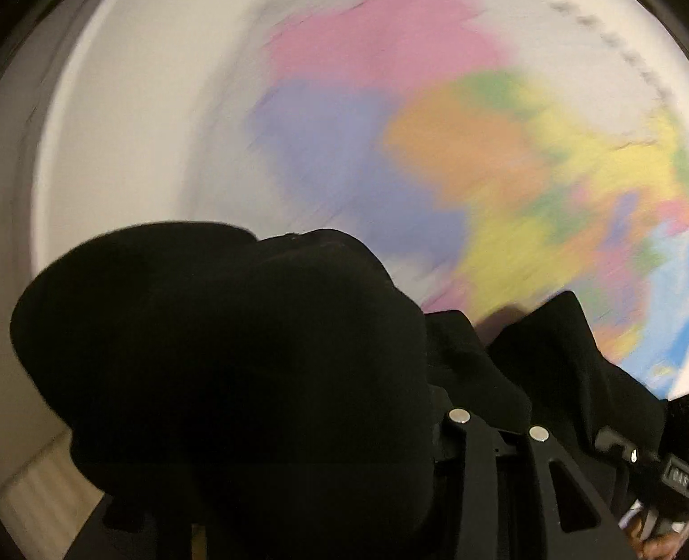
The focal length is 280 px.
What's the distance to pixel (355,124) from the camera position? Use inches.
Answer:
10.4
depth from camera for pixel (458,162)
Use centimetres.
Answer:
25.5
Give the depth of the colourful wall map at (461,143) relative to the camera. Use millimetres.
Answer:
253
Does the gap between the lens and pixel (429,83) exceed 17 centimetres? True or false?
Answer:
True
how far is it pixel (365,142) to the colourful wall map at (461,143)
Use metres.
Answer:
0.105
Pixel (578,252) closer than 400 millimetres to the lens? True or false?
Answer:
True
